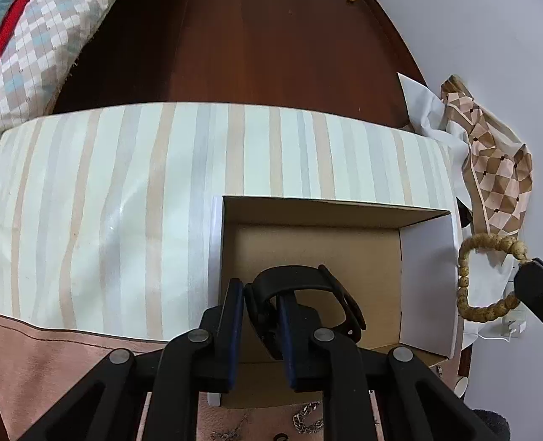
1. Which of these is closer to the viewer: the surface at x=317, y=238 or the surface at x=105, y=92?
surface at x=317, y=238
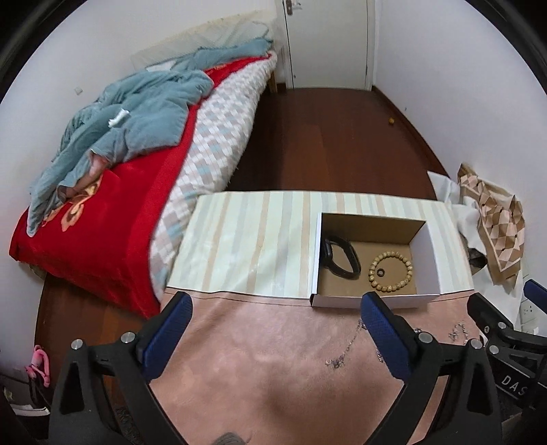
2. Which of these is closer to the viewer: the surface at x=360, y=84 or the surface at x=396, y=278?
surface at x=396, y=278
